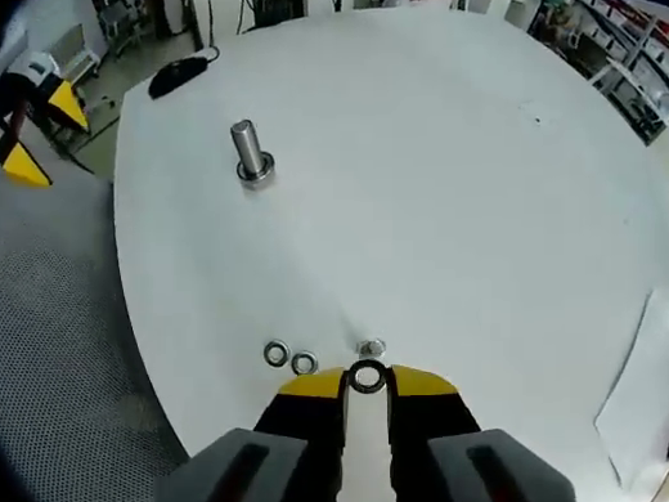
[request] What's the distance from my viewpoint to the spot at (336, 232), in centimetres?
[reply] approximately 22.9 centimetres
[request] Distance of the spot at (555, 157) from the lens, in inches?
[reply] approximately 10.9 inches
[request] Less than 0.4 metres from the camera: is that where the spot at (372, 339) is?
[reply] yes
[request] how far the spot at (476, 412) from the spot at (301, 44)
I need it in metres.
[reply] approximately 0.560 metres
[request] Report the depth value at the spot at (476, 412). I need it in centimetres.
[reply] approximately 16.8 centimetres
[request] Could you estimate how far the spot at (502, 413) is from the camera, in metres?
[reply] approximately 0.165 metres
